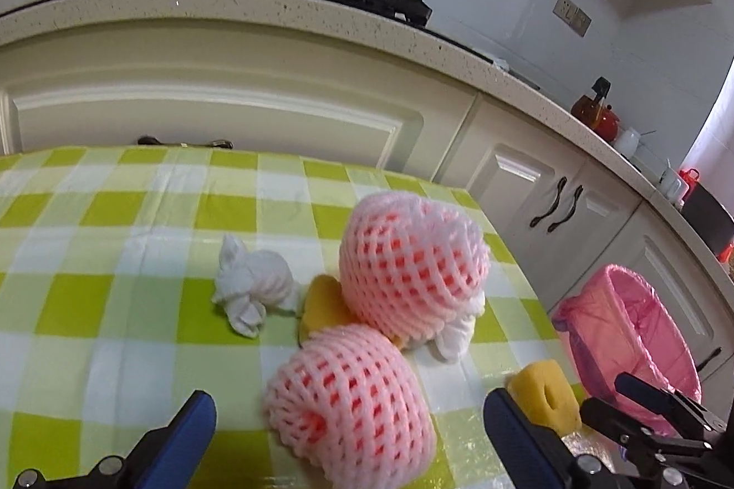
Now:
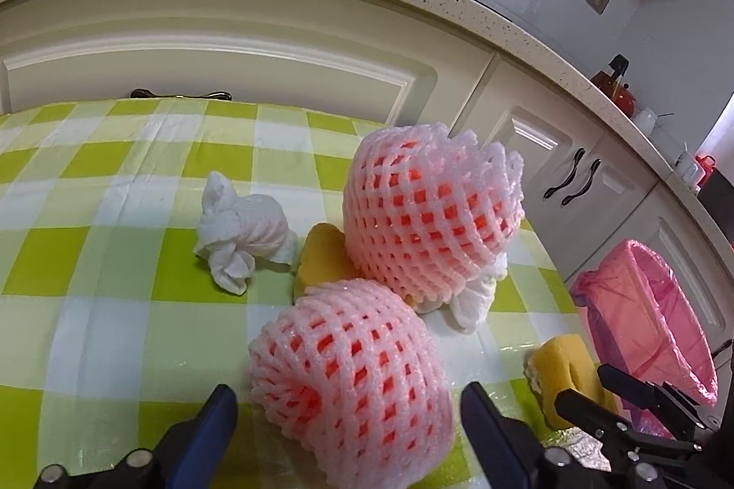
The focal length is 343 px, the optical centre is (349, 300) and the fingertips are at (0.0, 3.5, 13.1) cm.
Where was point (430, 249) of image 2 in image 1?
[410, 302]
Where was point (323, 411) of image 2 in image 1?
[328, 432]
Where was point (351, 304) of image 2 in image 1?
[347, 348]
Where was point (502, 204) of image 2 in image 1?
[466, 265]
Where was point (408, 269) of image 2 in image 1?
[393, 316]
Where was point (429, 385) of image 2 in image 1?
[410, 410]
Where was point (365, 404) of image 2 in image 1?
[360, 425]
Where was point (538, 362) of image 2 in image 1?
[516, 386]
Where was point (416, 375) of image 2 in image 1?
[399, 402]
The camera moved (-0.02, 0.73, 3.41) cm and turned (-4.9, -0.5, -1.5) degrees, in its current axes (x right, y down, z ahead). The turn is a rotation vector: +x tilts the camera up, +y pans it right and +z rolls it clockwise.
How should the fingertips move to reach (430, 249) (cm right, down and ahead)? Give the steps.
Same point in image 1: (410, 302)
Lens distortion: small
Corrected for the turn = (410, 302) rotated by (4.9, 0.5, 1.5) degrees = (414, 274)
Disparity in y = 274 - 249 = 25 px
Pixels from centre = 274 - 300 = -26 px
Depth = (focal length × move down - pixels from centre × move ahead) / disparity = (343 × 0.73 - (-26) × 3.41) / 25 = (250.39 - (-88.66)) / 25 = 339.05 / 25 = 13.6 cm
Right of the camera = (x - centre x) × depth / focal length = (430 - 349) × 13.6 / 343 = 3.2 cm
Down from the camera = (y - centre y) × depth / focal length = (249 - 300) × 13.6 / 343 = -2.0 cm
Offset = (right, down, depth) - fingertips = (3.2, -2.0, 13.6) - (0.0, 3.5, 13.1) = (3.2, -5.5, 0.5) cm
If I closed now, would that point be between the fingertips? no
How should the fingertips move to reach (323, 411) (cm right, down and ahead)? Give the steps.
Same point in image 1: (328, 432)
Lens distortion: too large to triangulate
Depth ≈ 11.1 cm
Right of the camera = (x - centre x) × depth / focal length = (323 - 349) × 11.1 / 343 = -0.8 cm
Down from the camera = (y - centre y) × depth / focal length = (411 - 300) × 11.1 / 343 = 3.6 cm
Offset = (right, down, depth) - fingertips = (-0.8, 3.6, 11.1) - (0.0, 3.5, 13.1) = (-0.8, 0.1, -2.0) cm
If I closed now, would that point be between the fingertips? yes
